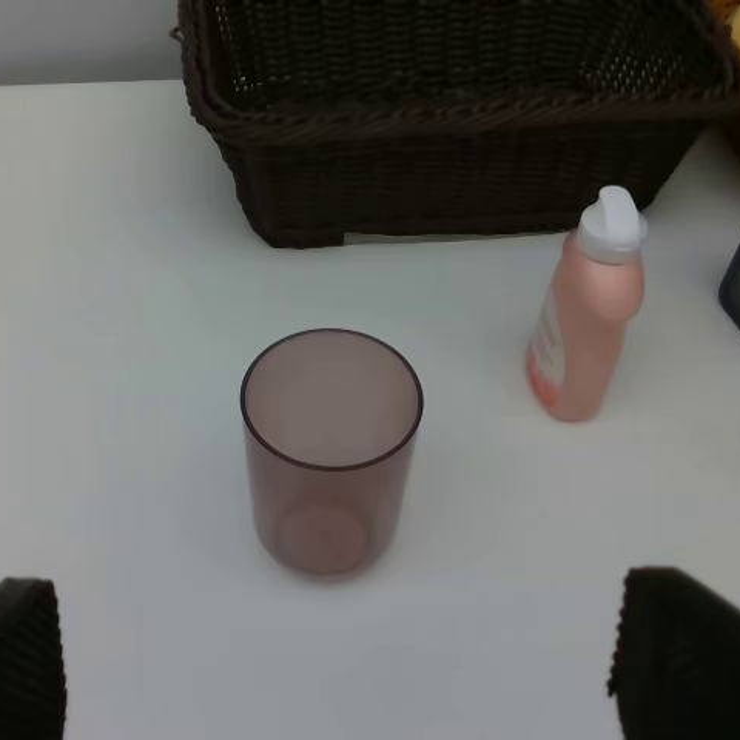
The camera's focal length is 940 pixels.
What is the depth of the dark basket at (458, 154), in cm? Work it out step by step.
Actual size ≈ 26.4 cm
Edge pixels: (199, 124), (708, 124)
Apparent size = 708 − 199 = 509 px
Depth = focal length × actual size ÷ apparent size = 940 × 26.4 ÷ 509 = 48.8 cm
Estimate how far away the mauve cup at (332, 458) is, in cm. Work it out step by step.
Actual size ≈ 10.9 cm
Edge pixels: (332, 329), (332, 580)
Apparent size = 580 − 329 = 251 px
Depth = focal length × actual size ÷ apparent size = 940 × 10.9 ÷ 251 = 40.8 cm
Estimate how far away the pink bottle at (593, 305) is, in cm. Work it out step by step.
Actual size ≈ 4.2 cm
Edge pixels: (548, 289), (632, 319)
Apparent size = √((632 − 548)² + (319 − 289)²) = 89 px
Depth = focal length × actual size ÷ apparent size = 940 × 4.2 ÷ 89 = 44.4 cm
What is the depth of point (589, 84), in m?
0.64
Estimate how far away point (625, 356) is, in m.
0.50
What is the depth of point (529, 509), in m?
0.44
